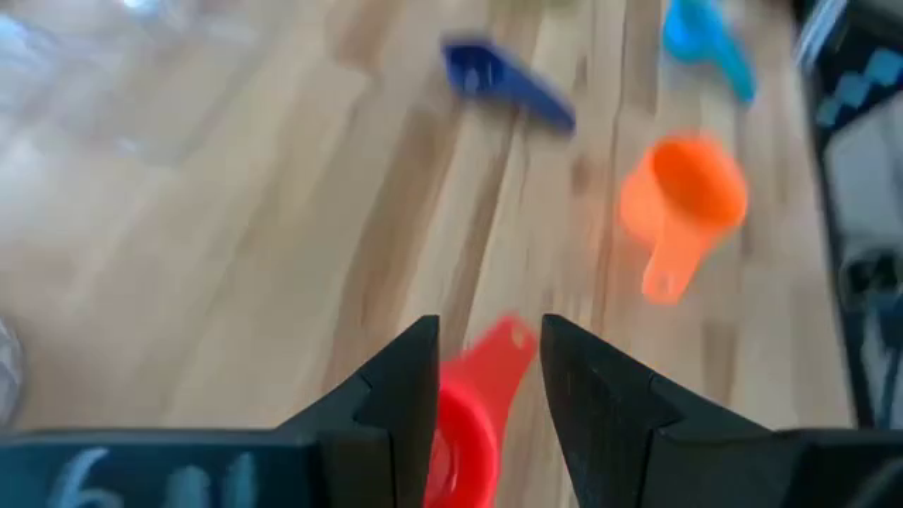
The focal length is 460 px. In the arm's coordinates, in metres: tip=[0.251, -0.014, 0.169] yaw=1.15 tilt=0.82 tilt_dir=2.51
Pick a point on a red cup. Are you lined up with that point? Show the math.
Red cup: at (466, 411)
Going straight down, the gripper lands at: (403, 422)
Offset right in the picture ~ 0.028 m
Offset up in the picture ~ 0.001 m
Picture right, in the arm's axes = (cos(yaw), sin(yaw)) = (cos(1.15), sin(1.15)) = (0.408, 0.913)
Picture up, in the arm's axes = (-sin(yaw), cos(yaw)) = (-0.913, 0.408)
Move = offset right * picture right + offset up * picture up = 0.028 * (0.408, 0.913) + 0.001 * (-0.913, 0.408) = (0.011, 0.026) m
New position = tip + move = (0.251, -0.014) + (0.011, 0.026) = (0.262, 0.012) m
Length of the move = sqrt(0.011**2 + 0.026**2) = 0.028 m
Lined up (within 0.02 m)? 0.028 >= 0.02, so no
